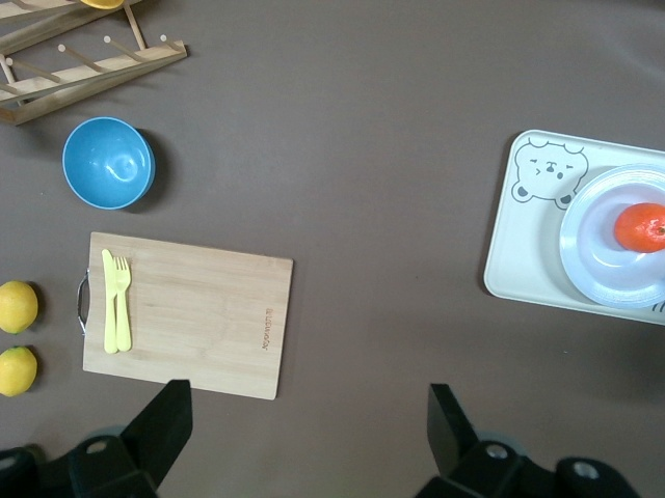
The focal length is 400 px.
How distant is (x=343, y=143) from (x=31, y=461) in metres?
0.581

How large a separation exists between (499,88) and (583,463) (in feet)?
2.071

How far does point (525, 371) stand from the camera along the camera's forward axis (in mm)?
667

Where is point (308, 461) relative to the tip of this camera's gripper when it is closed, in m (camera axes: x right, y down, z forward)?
(-0.038, 0.300, 0.533)

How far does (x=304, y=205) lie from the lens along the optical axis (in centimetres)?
64.7

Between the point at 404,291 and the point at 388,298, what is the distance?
0.030 meters

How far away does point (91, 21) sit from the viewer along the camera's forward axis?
2.045 ft

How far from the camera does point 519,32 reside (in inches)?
23.93

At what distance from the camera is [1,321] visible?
2.071 ft

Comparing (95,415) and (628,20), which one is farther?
(95,415)

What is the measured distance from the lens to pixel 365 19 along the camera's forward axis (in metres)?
0.612

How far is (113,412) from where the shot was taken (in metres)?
0.696

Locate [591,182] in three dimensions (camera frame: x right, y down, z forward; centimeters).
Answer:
(39.7, -11.1, 62.0)

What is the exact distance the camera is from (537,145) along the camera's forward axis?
62.3cm

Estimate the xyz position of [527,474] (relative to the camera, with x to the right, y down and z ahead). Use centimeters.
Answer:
(4.9, 5.7, 10.2)

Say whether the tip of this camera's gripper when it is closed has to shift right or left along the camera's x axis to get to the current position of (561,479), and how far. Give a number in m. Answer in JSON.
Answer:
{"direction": "right", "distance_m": 0.065}

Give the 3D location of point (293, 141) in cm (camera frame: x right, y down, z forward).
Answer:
(-6.7, -17.7, 63.6)

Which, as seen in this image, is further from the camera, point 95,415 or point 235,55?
point 95,415

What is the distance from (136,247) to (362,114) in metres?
0.420

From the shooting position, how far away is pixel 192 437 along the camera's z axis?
697mm

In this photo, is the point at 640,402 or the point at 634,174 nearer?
the point at 634,174

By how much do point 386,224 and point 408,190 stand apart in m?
0.065

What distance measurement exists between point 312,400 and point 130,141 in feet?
1.675

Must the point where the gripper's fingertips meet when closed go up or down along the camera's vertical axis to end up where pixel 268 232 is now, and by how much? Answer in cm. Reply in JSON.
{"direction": "up", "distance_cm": 9.6}

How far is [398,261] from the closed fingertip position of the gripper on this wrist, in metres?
0.504
